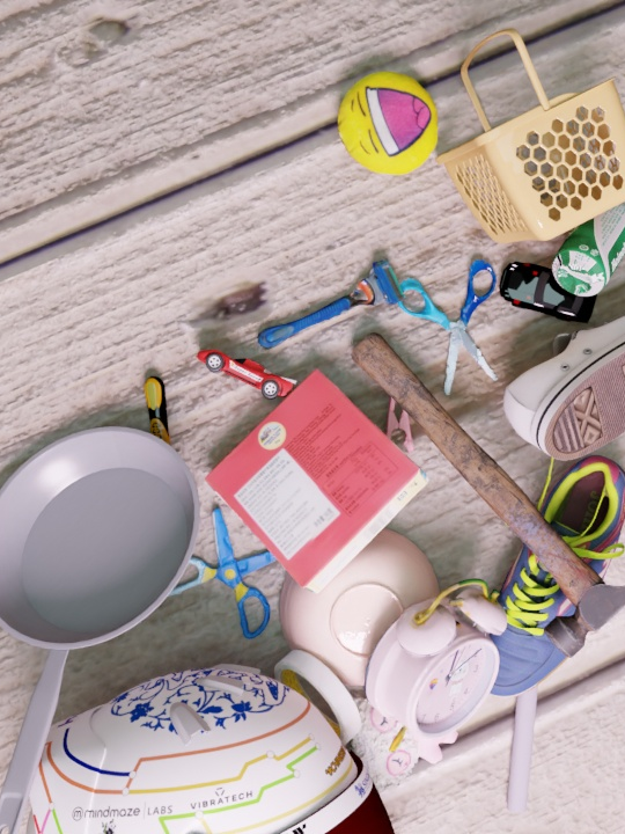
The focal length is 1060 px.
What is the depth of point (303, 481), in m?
0.918
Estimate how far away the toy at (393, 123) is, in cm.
96.4
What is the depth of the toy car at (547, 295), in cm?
98.7
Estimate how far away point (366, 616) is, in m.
0.921
